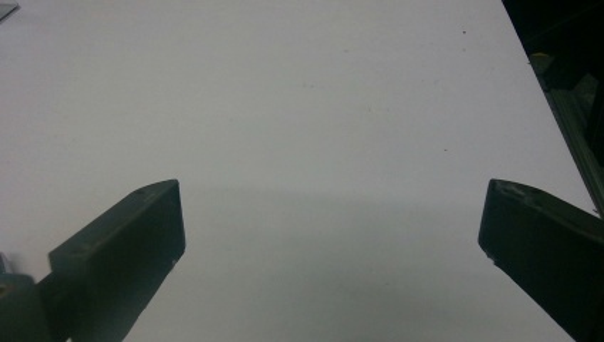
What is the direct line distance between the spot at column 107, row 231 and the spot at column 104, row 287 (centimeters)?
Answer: 1.1 cm.
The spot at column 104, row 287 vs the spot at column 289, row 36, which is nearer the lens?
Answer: The spot at column 104, row 287.
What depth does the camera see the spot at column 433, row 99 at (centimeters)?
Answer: 21.3 cm.
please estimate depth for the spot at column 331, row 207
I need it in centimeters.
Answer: 17.0 cm.
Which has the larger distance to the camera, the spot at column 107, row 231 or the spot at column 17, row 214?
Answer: The spot at column 17, row 214.
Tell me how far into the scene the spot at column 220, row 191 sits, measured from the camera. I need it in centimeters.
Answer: 18.0 cm.
